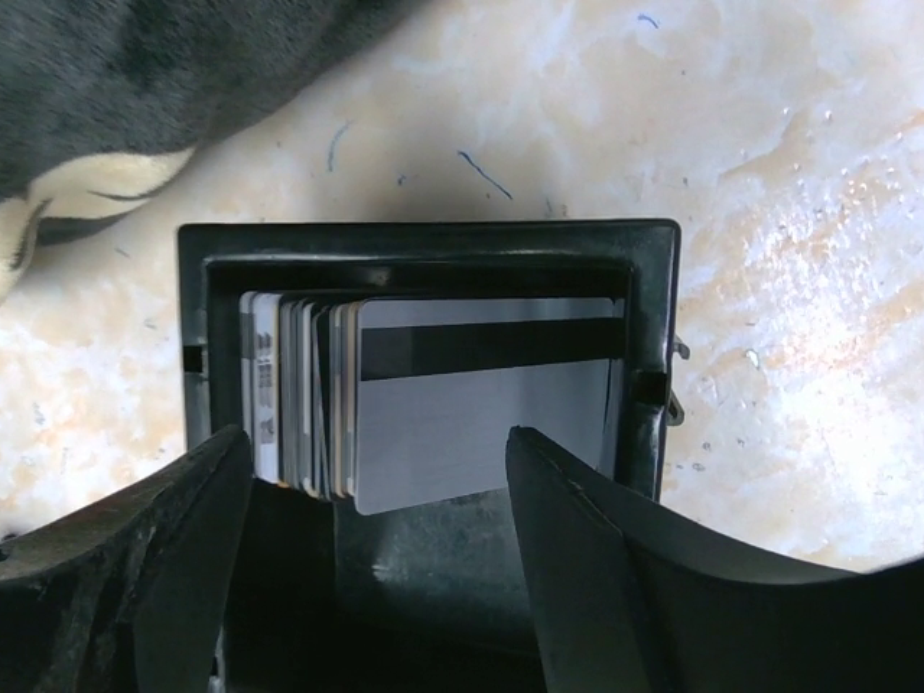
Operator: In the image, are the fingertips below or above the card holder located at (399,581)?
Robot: above
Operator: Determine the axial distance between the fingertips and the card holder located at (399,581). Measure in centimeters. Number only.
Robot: 0.8
